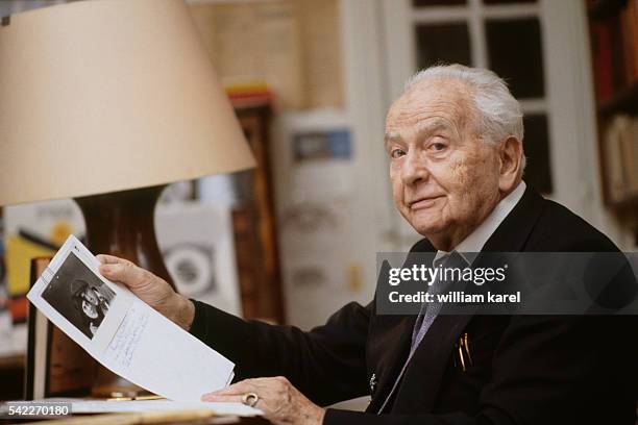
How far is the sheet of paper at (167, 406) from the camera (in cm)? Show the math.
Opposite edges: (71, 405), (258, 410)
True size ≈ 22.4 cm
Size in pixels = √((258 − 71)² + (410 − 405)²) = 187 px
Focal length ≈ 1520 px
Depth = focal length × true size ÷ size in pixels = 1520 × 22.4 ÷ 187 = 182.1 cm
